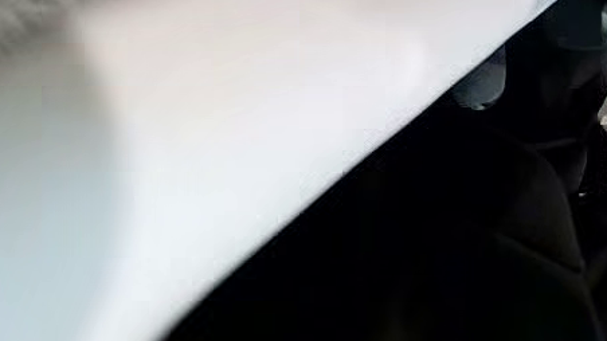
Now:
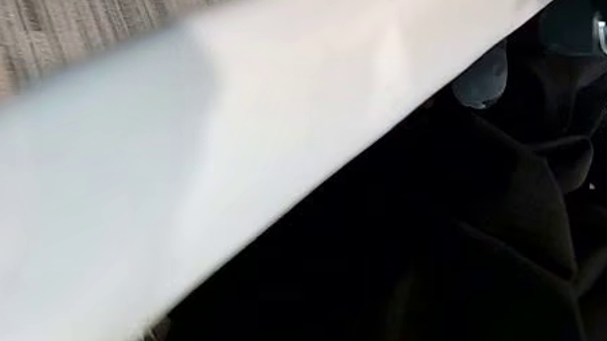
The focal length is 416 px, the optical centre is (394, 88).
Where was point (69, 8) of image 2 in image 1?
out of view
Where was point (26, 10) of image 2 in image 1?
out of view
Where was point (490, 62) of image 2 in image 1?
on the gripper
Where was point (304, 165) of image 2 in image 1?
on the gripper
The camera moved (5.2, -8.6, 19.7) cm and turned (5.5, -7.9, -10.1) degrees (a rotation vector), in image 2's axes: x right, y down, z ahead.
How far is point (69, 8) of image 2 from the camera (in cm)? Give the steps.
Same point in image 1: out of view, so can't triangulate
Depth by eye ≈ 68.0 cm
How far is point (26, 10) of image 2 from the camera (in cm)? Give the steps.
Same point in image 1: out of view, so can't triangulate
Depth by eye ≈ 63.1 cm
